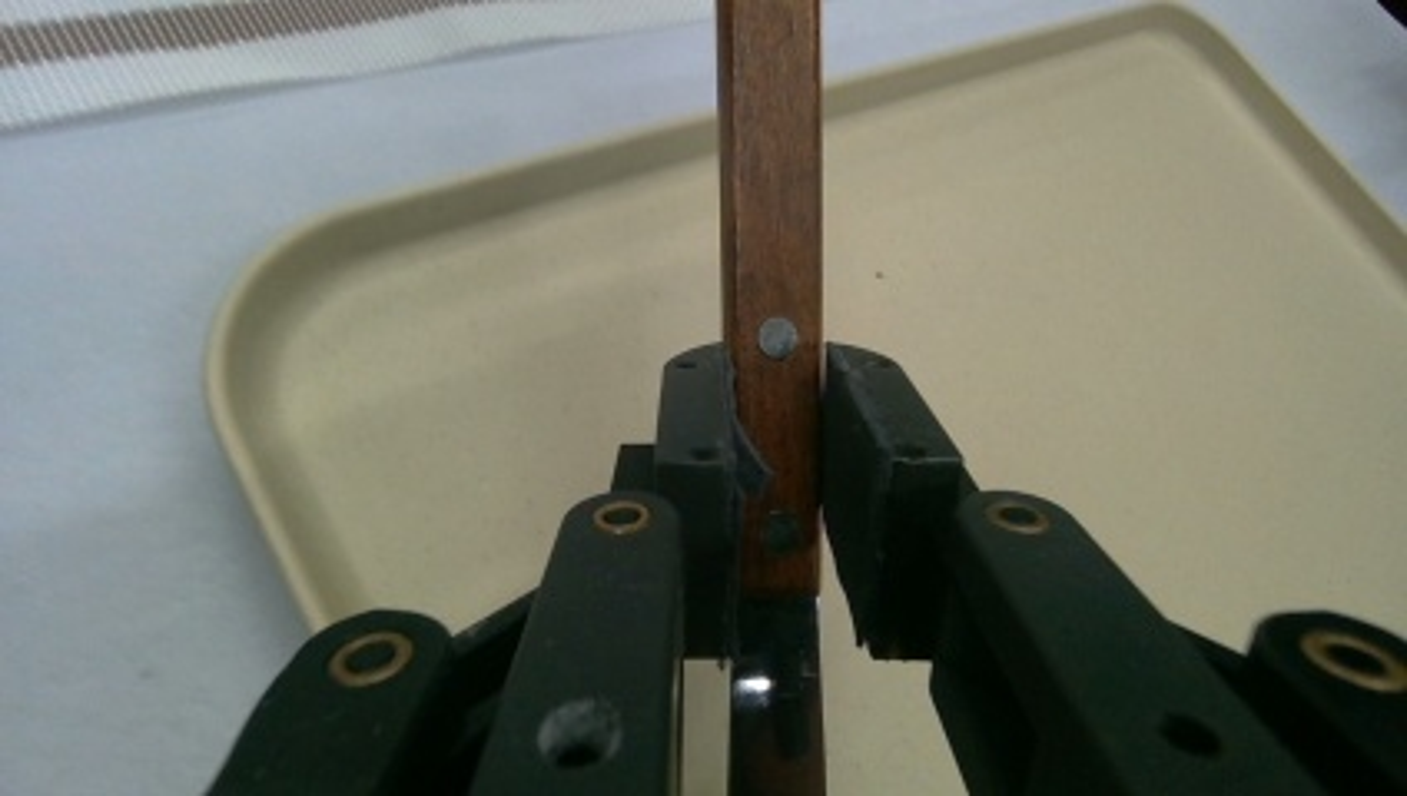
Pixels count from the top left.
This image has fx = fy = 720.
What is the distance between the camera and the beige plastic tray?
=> approx. 22.6 centimeters
